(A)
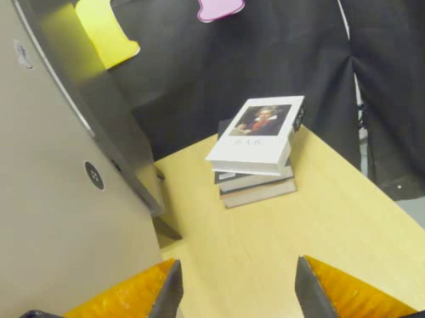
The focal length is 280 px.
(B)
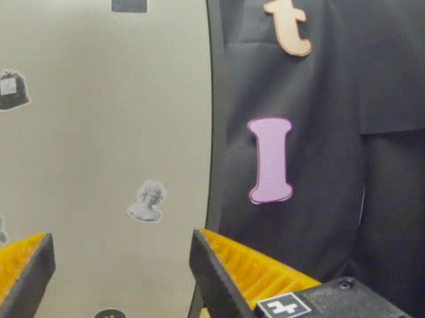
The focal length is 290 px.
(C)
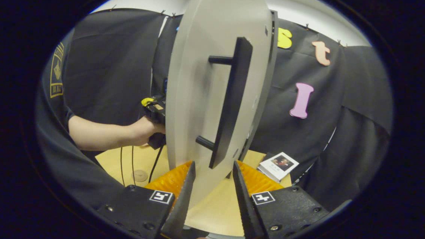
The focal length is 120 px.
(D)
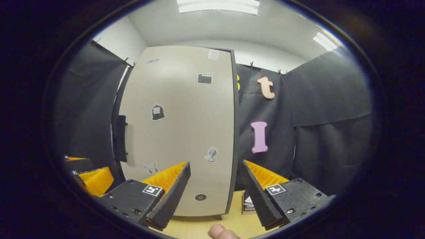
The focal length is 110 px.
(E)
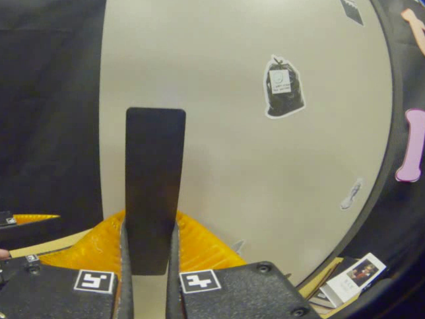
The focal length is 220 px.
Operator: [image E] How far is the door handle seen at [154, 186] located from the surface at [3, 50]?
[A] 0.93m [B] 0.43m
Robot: [A]
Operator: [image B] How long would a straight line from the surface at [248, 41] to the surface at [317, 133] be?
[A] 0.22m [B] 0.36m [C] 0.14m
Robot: [B]
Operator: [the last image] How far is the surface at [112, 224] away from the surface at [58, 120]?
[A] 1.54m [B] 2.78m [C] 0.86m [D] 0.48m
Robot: [C]
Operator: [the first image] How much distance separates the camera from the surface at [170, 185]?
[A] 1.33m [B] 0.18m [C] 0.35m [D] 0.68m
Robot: [D]
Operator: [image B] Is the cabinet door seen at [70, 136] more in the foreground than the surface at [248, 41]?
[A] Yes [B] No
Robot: [A]
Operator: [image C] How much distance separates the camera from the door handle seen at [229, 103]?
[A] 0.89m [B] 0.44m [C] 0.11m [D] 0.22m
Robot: [C]
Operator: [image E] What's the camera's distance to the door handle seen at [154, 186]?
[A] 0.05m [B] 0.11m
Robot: [B]
